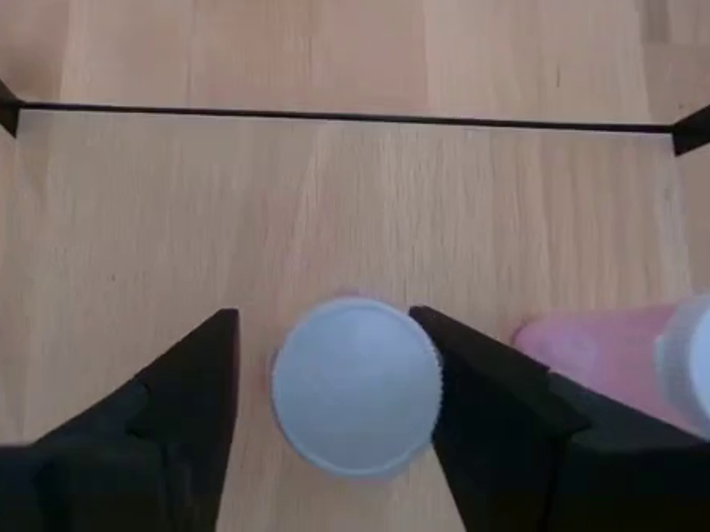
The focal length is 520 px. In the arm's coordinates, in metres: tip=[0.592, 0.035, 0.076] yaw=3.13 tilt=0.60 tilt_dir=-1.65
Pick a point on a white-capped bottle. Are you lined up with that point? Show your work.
White-capped bottle: at (355, 388)
Going straight down, the gripper lands at: (330, 332)
Offset right in the image: about 0.000 m
Offset up in the image: about -0.010 m
Image right, in the arm's axes = (cos(yaw), sin(yaw)) = (cos(3.13), sin(3.13)) = (-1.000, 0.012)
Image up, in the arm's axes = (-sin(yaw), cos(yaw)) = (-0.012, -1.000)
Move = offset right * image right + offset up * image up = 0.000 * (-1.000, 0.012) + (-0.010) * (-0.012, -1.000) = (0.000, 0.010) m
Target = tip + move = (0.592, 0.035) + (0.000, 0.010) = (0.592, 0.045) m
Length of the move = sqrt(0.000^2 + 0.010^2) = 0.010 m
Lined up (within 0.02 m)? 0.010 < 0.02, so yes
